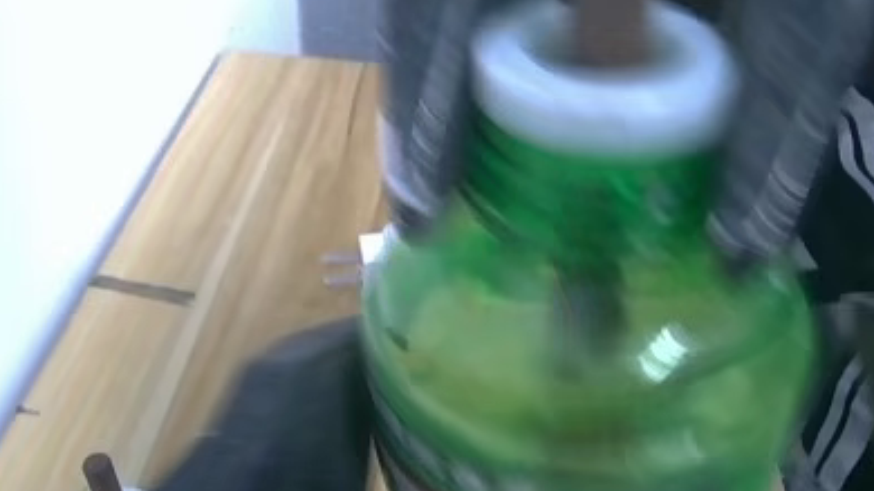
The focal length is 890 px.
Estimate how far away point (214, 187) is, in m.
0.455
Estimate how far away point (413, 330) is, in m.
0.081
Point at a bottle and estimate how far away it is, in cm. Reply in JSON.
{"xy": [586, 391], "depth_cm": 7.8}
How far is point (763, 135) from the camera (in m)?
0.071
